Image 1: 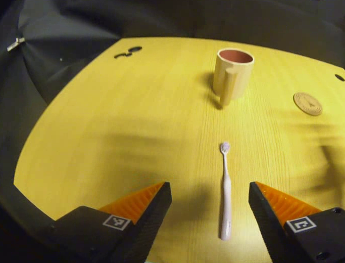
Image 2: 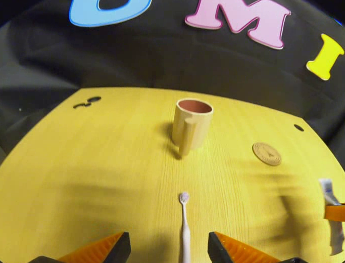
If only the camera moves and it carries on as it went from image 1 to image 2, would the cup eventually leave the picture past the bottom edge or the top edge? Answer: the bottom edge
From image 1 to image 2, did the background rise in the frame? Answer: no
